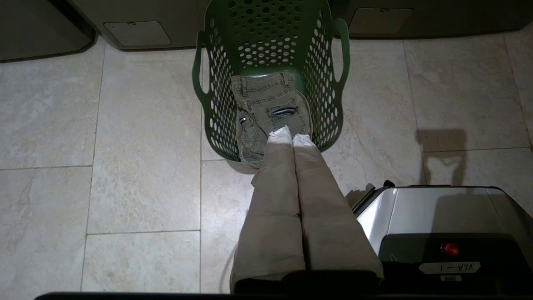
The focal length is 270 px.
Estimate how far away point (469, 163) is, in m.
0.793
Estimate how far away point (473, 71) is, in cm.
85.3
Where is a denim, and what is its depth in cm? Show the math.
Pixel: (272, 107)
Edges: (236, 123), (309, 115)
Span in pixels = sqrt((309 - 236)^2 + (123 - 115)^2) = 73 px
True span: about 20.7 cm
Depth = focal length * true span / span in pixels = 270 * 20.7 / 73 = 76.6 cm
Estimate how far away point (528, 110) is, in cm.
82.1
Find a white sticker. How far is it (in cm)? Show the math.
Pixel: (469, 267)
Edges: (419, 268), (479, 267)
Span in pixels = sqrt((479 - 419)^2 + (268 - 267)^2) = 60 px
True span: about 11.5 cm
Depth = focal length * true span / span in pixels = 270 * 11.5 / 60 = 51.8 cm
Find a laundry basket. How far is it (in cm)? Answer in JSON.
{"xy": [265, 36], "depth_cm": 72.4}
